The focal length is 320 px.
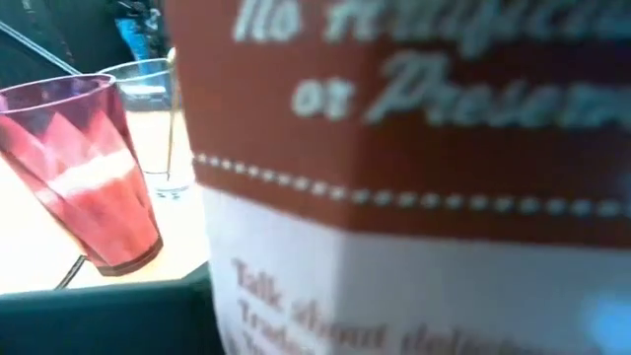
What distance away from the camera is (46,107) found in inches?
7.78

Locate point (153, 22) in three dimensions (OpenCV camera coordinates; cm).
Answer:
(-100.7, -97.5, 201.0)

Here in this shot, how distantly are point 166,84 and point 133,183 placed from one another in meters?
0.106

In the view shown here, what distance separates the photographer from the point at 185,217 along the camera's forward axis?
34.9 centimetres

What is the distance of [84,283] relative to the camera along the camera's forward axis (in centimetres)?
27.9

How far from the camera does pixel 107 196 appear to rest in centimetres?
24.5

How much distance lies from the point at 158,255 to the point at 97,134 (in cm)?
13.1

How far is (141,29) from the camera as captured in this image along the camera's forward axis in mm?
2060

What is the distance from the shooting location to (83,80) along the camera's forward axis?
10.40 inches

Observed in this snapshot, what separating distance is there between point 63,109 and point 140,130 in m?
0.099

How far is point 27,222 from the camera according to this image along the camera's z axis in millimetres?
357

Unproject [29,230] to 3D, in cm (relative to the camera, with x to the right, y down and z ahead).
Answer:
(-30.7, 5.9, 34.4)

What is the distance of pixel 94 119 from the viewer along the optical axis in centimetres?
22.0

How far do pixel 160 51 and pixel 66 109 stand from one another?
219.8cm

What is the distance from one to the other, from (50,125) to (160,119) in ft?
0.377

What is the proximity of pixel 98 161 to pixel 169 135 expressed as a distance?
0.344 ft

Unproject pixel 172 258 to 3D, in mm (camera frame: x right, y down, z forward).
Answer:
(-131, 78, 299)

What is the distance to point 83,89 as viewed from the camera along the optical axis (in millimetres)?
263
